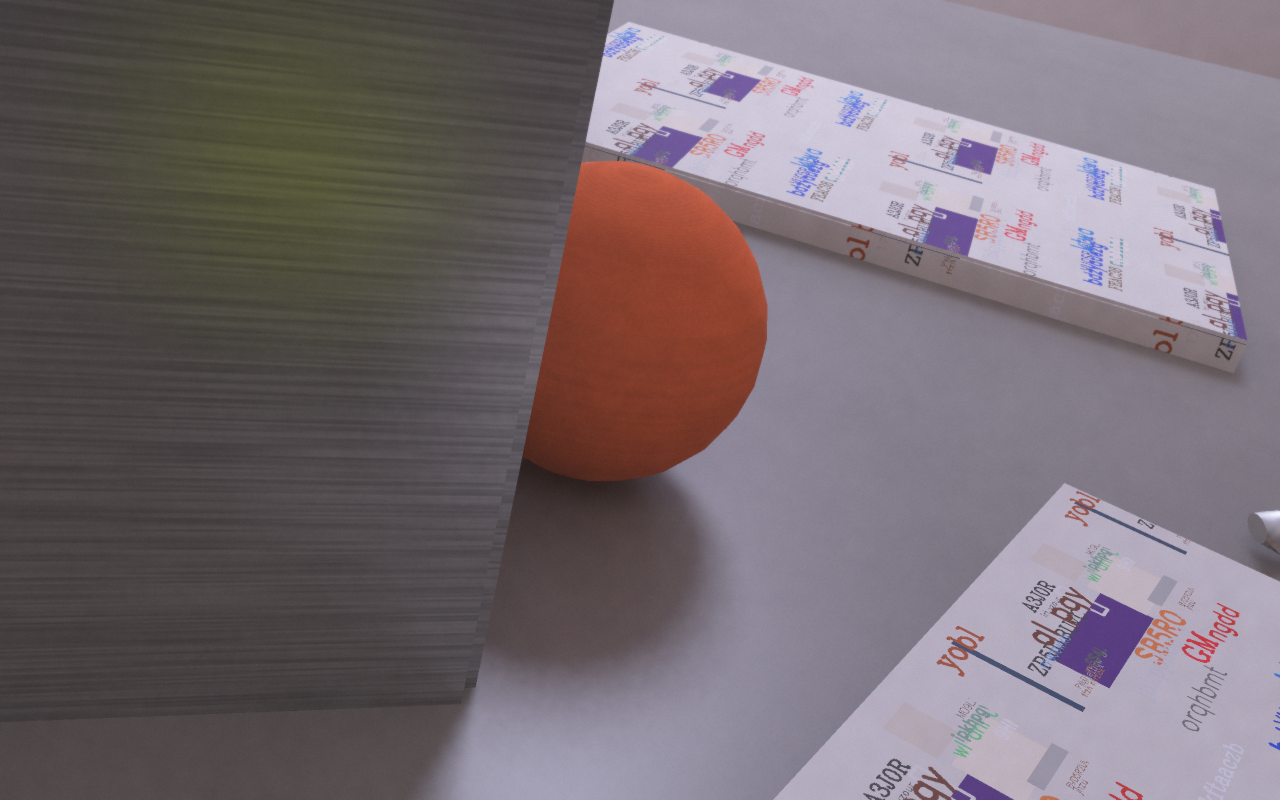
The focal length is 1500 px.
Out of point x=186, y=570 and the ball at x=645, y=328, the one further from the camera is the ball at x=645, y=328.
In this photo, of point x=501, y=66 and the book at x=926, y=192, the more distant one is the book at x=926, y=192.
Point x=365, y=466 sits 18.7 cm from the camera.
